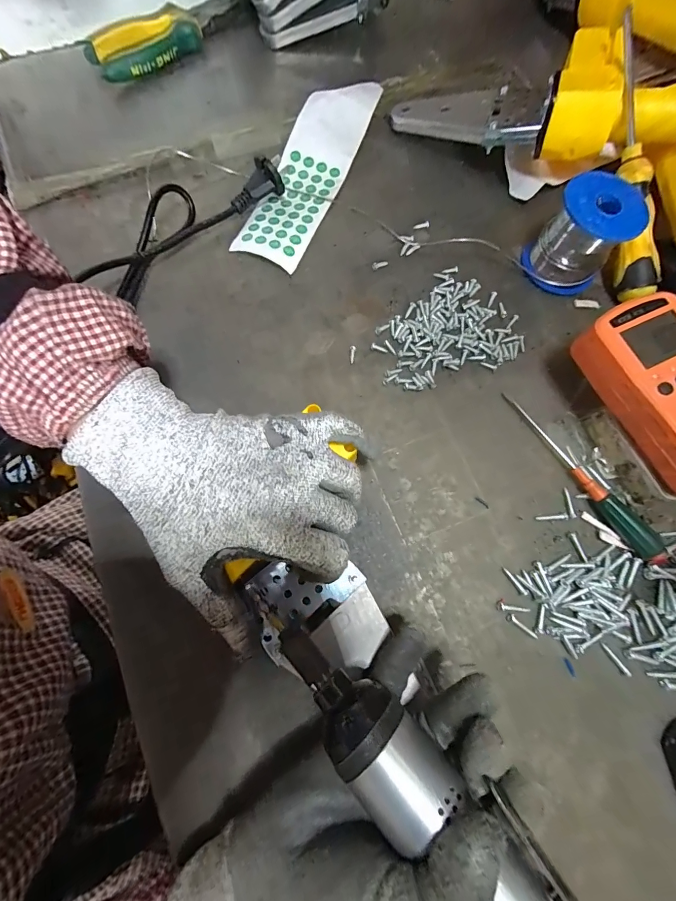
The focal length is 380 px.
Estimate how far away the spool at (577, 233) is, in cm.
30.3
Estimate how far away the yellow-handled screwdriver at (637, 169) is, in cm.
30.1
